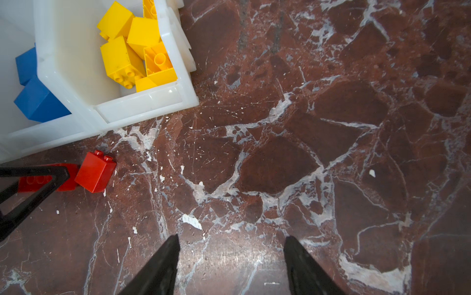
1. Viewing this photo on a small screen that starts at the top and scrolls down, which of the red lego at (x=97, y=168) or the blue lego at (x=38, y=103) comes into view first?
The blue lego.
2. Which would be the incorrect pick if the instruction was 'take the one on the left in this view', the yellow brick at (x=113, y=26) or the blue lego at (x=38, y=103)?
The yellow brick.
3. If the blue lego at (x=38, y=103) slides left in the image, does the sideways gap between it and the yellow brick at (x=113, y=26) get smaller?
No.
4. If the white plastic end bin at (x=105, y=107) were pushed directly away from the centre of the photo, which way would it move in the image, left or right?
Left.
